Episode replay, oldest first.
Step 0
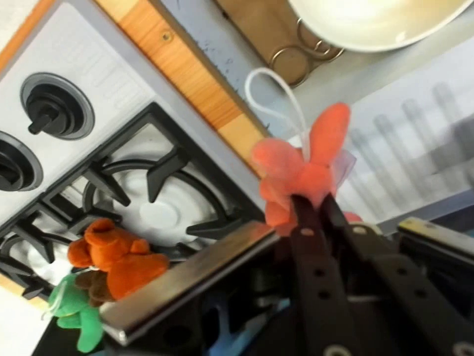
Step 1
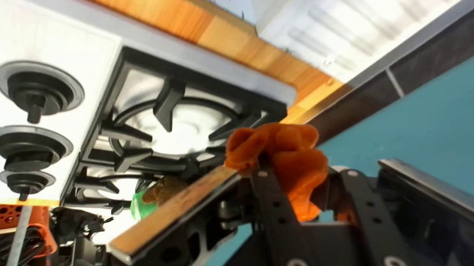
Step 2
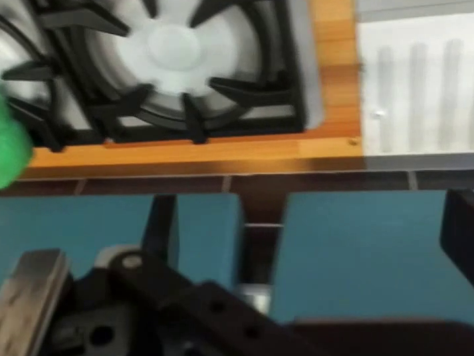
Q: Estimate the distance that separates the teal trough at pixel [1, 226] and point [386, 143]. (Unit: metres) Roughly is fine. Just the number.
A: 0.28
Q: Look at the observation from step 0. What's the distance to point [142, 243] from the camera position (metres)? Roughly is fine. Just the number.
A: 0.29
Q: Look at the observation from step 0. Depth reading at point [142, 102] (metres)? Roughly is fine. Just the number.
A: 0.23
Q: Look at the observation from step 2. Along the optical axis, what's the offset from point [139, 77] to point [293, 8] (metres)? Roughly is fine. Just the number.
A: -0.04
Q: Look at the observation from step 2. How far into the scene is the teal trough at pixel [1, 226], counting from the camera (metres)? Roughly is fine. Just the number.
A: 0.35
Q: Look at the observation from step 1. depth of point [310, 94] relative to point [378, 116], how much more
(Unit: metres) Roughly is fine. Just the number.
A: 0.04
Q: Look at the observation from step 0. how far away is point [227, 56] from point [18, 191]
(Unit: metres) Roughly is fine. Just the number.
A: 0.20
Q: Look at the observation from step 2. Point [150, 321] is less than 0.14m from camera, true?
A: Yes.
